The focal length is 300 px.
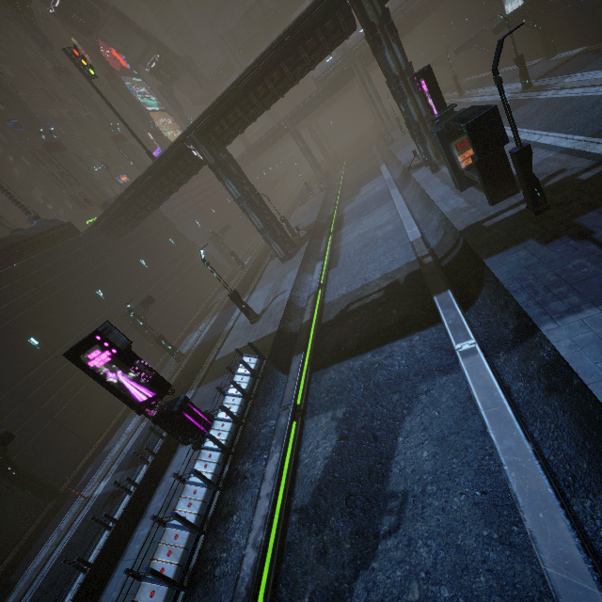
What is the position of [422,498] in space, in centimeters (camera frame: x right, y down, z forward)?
(287, 464, 709)

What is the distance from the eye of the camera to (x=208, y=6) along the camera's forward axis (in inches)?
2511

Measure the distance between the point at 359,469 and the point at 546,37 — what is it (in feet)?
123

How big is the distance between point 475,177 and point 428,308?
6.94m

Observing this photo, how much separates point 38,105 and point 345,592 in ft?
195

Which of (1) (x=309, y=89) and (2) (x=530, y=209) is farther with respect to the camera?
(1) (x=309, y=89)

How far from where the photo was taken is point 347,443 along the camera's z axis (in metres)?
9.52

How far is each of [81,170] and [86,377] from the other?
25.3m

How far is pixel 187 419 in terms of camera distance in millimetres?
11203

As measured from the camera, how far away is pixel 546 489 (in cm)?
536

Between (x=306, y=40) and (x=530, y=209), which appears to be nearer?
(x=530, y=209)

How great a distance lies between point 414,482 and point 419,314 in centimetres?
650

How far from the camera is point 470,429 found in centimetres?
764

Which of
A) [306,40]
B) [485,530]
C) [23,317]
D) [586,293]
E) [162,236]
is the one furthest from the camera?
[162,236]

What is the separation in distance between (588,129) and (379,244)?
10.8 metres

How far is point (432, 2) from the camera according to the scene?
4094 centimetres

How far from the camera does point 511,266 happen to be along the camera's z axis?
9.62 metres

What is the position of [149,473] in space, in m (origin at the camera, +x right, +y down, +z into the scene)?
(-6.01, 6.83, 11.91)

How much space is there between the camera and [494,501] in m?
6.26

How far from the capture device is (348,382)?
1166cm

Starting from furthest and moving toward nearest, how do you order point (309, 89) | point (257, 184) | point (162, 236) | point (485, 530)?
point (309, 89), point (257, 184), point (162, 236), point (485, 530)

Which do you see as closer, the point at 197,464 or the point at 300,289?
the point at 197,464

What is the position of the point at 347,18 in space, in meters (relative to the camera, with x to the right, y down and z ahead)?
(2.69, -16.32, 17.38)
